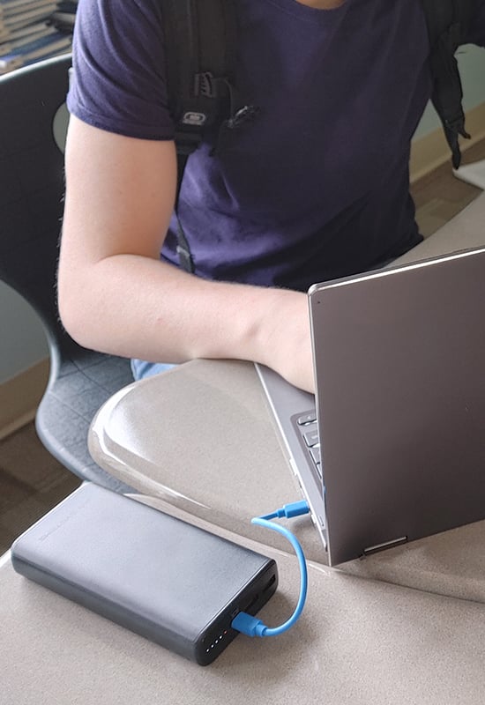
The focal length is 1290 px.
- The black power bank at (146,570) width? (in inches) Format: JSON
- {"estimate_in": 3.1}
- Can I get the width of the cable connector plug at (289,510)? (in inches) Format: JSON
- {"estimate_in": 0.4}
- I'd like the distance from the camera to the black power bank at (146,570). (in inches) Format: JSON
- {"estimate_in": 33.9}
